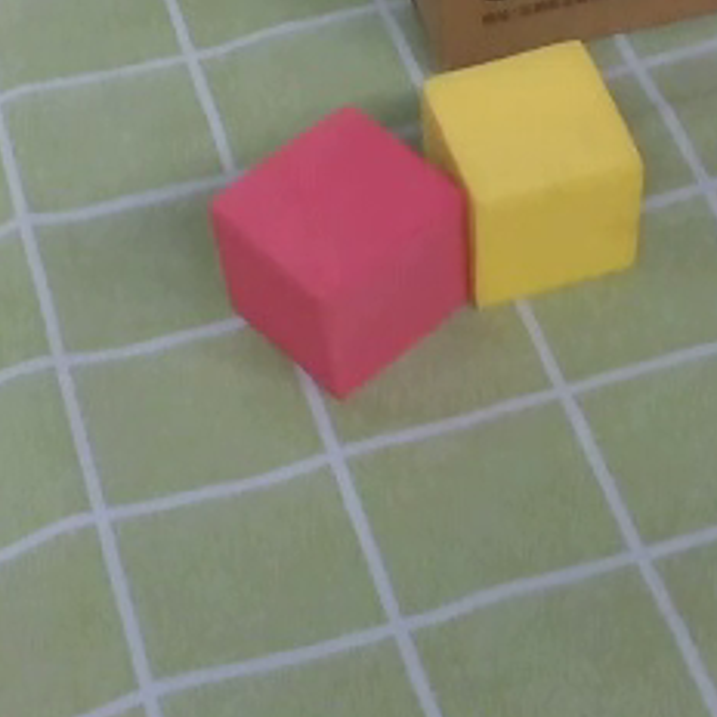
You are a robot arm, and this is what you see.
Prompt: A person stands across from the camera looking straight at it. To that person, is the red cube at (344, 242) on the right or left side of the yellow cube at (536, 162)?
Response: Right.

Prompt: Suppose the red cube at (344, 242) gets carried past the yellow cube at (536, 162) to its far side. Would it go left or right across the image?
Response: Right.

